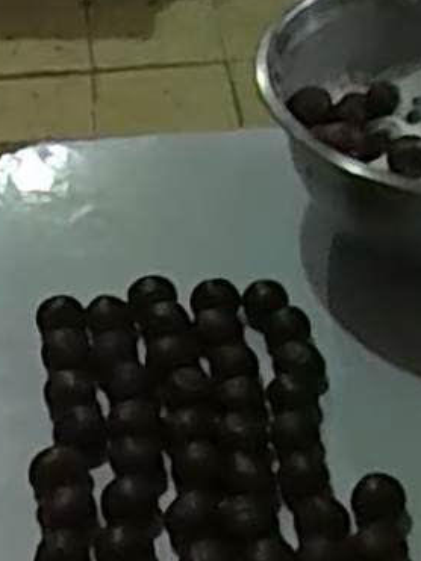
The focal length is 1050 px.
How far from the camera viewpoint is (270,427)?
0.698 m

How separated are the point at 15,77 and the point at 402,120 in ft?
5.774

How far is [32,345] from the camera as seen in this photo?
77.8cm

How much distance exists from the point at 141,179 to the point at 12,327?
0.192m

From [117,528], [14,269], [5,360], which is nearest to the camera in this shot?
[117,528]

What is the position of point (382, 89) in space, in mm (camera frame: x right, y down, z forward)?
(141, -155, 878)

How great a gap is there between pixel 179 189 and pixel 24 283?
0.505 ft

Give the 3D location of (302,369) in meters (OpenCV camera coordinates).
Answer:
(0.065, 0.064, 0.748)

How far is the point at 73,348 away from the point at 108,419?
0.071 meters

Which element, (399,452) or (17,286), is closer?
(399,452)

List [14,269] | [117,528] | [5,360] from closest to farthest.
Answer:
[117,528], [5,360], [14,269]

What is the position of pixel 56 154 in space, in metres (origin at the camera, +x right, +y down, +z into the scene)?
(-0.134, -0.109, 0.965)

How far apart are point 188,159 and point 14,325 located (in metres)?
0.223

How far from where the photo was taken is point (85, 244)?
86.9 cm

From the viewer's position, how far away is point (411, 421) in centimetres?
72.0

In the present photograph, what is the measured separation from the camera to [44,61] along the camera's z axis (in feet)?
8.449

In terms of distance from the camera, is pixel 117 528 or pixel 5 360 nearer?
pixel 117 528

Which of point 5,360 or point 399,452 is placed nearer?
point 399,452

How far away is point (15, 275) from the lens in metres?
0.843

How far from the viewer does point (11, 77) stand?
8.166 feet

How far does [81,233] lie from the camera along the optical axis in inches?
34.72

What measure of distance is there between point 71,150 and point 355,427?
1.304ft

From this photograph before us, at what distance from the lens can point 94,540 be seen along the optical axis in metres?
0.632
